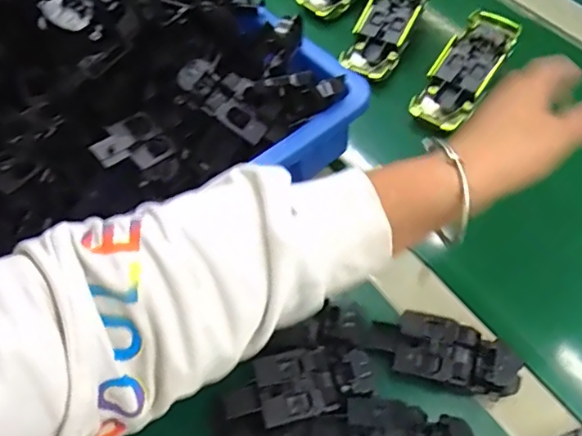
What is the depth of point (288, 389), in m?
0.342
